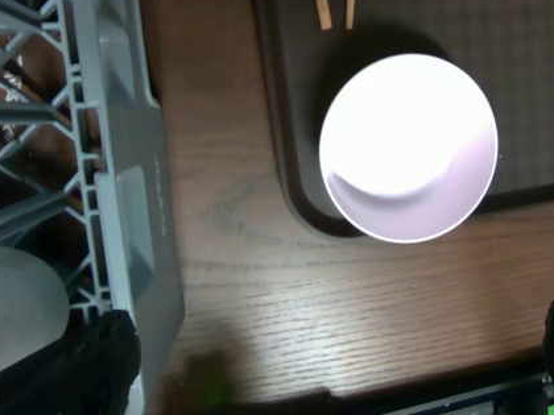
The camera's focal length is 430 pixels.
Please check if the fingers are aligned to the white bowl seen at column 408, row 149 within 3 cm.
(A) No
(B) Yes
A
How far is the white bowl seen at column 408, row 149 beyond where the jaws currently end, along the gripper axis?
(A) 22.1 cm
(B) 10.7 cm
A
